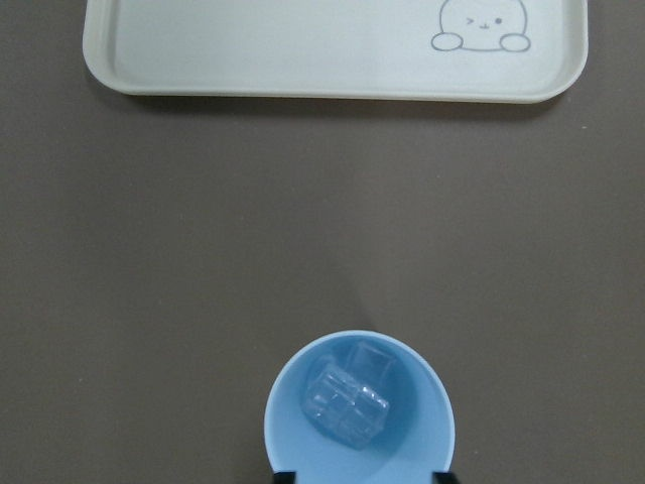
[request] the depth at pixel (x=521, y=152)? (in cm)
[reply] 27.9
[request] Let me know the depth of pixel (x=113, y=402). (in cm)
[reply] 27.6
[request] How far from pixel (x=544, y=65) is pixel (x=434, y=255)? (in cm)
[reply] 13.4
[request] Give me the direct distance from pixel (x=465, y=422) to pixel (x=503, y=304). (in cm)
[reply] 7.1
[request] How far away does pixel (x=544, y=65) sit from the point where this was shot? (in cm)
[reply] 28.2
